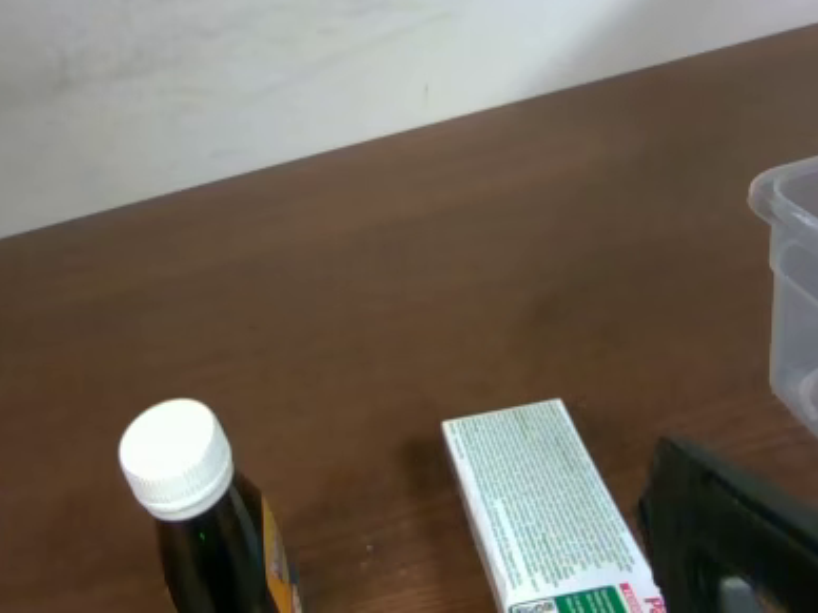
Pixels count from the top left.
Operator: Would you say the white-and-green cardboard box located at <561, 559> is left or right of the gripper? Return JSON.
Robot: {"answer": "right"}
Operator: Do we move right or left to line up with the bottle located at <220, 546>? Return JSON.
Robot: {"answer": "left"}
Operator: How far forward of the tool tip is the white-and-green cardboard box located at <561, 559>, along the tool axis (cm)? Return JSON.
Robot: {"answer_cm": 9}
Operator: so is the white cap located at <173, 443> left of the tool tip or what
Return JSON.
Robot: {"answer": true}
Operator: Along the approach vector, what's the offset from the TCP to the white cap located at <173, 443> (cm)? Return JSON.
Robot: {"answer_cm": 6}
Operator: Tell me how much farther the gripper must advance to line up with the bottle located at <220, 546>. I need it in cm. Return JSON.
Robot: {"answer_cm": 6}
